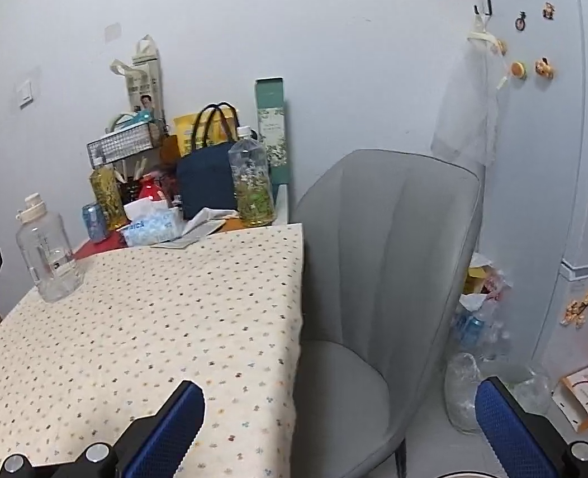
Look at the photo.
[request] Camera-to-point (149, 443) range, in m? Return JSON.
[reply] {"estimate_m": 0.072}
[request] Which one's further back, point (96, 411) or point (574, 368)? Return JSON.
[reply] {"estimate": "point (574, 368)"}
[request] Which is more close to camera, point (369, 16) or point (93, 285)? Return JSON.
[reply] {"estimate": "point (93, 285)"}
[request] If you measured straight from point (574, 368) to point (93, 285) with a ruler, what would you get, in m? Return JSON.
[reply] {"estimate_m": 1.518}
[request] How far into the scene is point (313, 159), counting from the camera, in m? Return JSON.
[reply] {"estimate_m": 1.177}
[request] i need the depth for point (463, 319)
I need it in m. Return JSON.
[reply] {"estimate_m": 1.025}
